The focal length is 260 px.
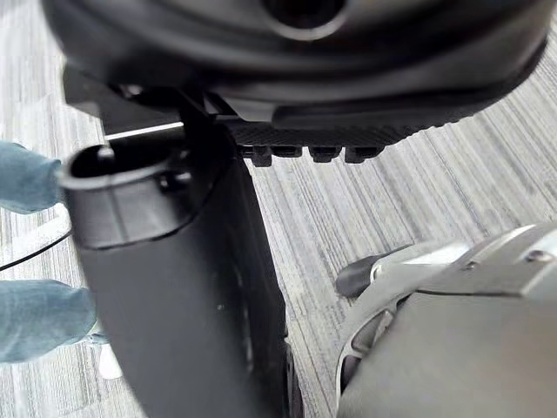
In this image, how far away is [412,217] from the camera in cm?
58.0

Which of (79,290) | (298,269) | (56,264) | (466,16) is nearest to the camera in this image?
(466,16)

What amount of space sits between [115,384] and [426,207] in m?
0.868

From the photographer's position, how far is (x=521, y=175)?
54.8 centimetres

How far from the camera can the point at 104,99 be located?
0.160 feet

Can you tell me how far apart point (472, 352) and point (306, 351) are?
0.550 metres

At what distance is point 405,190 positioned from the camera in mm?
594

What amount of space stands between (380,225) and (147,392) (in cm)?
58.7

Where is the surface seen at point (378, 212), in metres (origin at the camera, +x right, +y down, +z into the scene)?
(0.214, -0.001, 0.598)

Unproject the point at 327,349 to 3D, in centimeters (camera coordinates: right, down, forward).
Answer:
(9.4, 29.4, 56.9)

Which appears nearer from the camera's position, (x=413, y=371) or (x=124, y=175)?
(x=124, y=175)

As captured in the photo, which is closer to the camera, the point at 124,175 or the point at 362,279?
the point at 124,175

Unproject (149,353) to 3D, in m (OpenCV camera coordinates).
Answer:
(-0.028, 0.029, 0.054)

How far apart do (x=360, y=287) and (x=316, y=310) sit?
4.65 inches

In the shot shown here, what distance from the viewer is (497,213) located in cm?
54.5

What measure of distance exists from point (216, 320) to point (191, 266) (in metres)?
0.013

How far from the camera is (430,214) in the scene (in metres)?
0.573

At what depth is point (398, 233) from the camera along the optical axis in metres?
0.580

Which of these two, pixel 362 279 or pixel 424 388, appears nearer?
pixel 424 388

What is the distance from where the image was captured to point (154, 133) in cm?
4.9

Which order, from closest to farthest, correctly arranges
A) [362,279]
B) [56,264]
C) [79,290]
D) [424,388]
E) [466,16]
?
[466,16] → [424,388] → [79,290] → [362,279] → [56,264]

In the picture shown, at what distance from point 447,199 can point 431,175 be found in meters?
0.063

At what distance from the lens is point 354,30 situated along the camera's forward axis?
0.040 m
